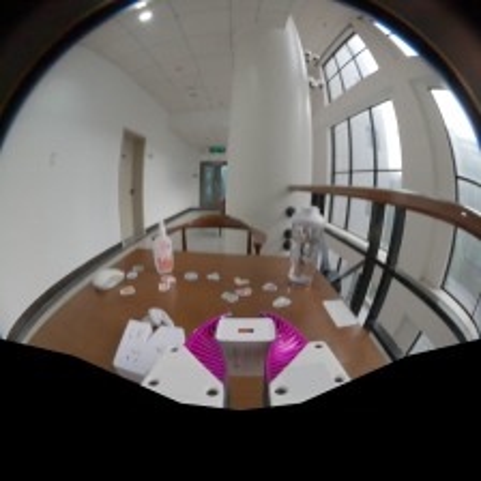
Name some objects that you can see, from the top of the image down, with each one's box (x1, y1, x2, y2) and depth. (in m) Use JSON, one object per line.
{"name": "clear plastic water bottle", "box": [288, 206, 324, 286], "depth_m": 0.427}
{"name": "wooden chair", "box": [167, 215, 266, 256], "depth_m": 0.929}
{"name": "white plastic squeeze bottle", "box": [152, 221, 174, 275], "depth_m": 0.489}
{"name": "white computer mouse", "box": [92, 268, 125, 290], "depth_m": 0.391}
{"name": "small sticker", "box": [120, 286, 135, 296], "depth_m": 0.402}
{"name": "small sticker", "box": [221, 292, 238, 303], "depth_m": 0.422}
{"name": "small sticker", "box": [273, 296, 292, 307], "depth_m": 0.410}
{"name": "white paper card", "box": [324, 301, 359, 329], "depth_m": 0.357}
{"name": "white power strip", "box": [114, 320, 185, 382], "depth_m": 0.206}

